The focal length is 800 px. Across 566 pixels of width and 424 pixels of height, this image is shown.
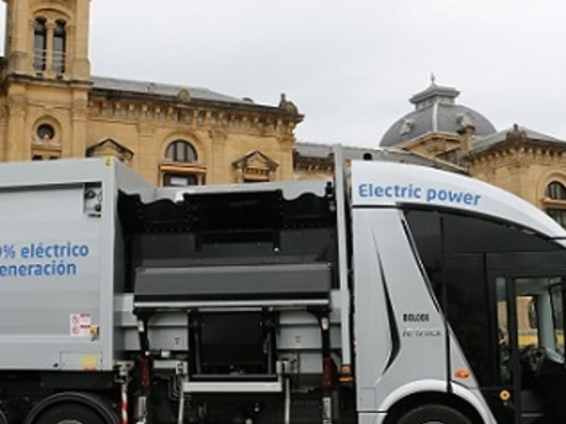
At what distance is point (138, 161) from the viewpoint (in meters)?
39.3

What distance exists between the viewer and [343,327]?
29.6ft

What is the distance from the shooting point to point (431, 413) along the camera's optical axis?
8.96m

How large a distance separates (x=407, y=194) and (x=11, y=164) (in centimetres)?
495

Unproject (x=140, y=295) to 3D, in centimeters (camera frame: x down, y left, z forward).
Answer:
(99, 168, 934)

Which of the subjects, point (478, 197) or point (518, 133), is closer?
point (478, 197)

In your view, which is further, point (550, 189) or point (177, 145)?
point (550, 189)

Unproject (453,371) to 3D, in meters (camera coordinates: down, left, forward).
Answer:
(1.75, -1.85, 8.98)

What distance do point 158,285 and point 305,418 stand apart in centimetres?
230

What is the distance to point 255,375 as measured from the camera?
929 centimetres

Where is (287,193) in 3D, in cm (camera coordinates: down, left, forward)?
(-22, -5, 960)

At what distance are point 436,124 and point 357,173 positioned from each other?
2148 inches

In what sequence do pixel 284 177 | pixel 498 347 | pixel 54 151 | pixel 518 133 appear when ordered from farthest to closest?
pixel 518 133, pixel 284 177, pixel 54 151, pixel 498 347

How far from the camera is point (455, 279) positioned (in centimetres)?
917

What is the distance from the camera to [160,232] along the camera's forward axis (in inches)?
390

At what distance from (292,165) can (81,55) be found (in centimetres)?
1337

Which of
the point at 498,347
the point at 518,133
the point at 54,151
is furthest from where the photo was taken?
the point at 518,133

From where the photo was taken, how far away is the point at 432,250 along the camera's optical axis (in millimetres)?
9223

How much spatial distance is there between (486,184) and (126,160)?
29.7m

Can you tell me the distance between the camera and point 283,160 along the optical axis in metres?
43.4

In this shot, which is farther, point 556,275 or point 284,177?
point 284,177

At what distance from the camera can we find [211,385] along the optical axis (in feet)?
30.2

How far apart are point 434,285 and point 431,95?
58105mm
